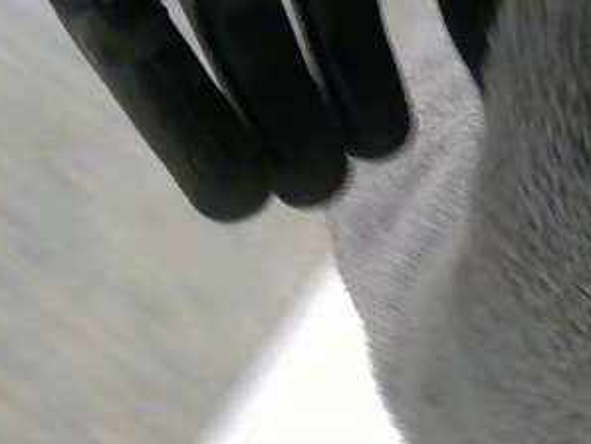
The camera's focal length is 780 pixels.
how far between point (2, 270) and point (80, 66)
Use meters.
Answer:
roughly 0.142 meters
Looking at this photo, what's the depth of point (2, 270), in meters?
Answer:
roughly 0.537 meters
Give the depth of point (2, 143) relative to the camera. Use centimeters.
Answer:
roughly 53.3 centimeters
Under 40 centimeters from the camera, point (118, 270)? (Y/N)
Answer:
N
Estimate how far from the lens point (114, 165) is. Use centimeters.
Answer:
roughly 55.5 centimeters
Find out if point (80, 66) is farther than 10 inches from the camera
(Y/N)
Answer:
Y
